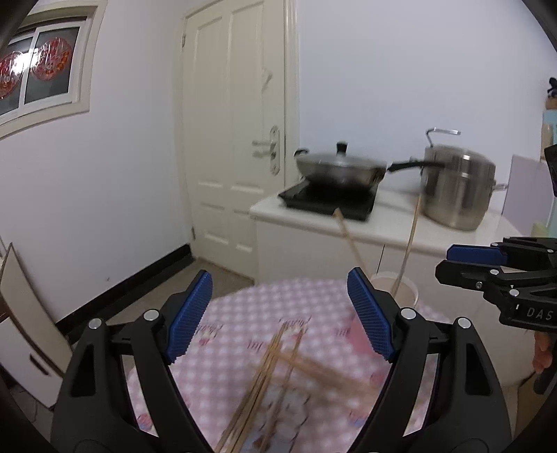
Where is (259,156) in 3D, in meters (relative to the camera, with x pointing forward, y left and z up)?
(1.130, 0.114, 0.315)

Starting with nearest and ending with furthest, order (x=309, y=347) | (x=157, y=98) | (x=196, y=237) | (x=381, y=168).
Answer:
(x=309, y=347)
(x=381, y=168)
(x=157, y=98)
(x=196, y=237)

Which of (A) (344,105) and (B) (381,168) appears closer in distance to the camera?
(B) (381,168)

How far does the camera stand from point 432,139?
2.300 feet

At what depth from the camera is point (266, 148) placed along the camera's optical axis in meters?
1.09

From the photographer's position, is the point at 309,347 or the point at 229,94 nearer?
the point at 309,347

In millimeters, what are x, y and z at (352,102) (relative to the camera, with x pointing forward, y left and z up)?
(816, -316, 493)

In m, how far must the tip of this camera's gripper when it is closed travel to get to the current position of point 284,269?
0.54

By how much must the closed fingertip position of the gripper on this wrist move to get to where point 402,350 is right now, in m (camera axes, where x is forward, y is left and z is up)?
(-0.077, -0.042, -0.011)

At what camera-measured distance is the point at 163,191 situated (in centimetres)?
141.9

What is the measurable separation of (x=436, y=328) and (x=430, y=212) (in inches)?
25.32

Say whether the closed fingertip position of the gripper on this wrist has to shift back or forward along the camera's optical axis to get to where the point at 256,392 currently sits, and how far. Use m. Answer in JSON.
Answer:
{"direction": "forward", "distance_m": 0.079}

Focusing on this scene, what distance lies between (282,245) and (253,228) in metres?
0.11

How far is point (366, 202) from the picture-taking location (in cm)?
59.8

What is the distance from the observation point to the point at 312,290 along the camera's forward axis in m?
0.41

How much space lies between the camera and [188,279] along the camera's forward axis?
1457mm

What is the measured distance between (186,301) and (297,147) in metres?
1.00

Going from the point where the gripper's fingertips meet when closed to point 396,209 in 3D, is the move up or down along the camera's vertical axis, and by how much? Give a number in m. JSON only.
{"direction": "up", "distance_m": 0.054}

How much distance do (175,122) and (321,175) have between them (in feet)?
4.14

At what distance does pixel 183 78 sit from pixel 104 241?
4.032ft

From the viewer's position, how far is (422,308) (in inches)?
12.97

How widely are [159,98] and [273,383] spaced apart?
5.412 feet

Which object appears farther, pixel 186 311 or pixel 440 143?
pixel 440 143

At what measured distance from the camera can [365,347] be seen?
0.836 feet

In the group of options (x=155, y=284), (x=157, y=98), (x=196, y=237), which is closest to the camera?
(x=157, y=98)

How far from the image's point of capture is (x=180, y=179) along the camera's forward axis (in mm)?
1496

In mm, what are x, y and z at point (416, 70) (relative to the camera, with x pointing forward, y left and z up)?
(622, -578, 610)
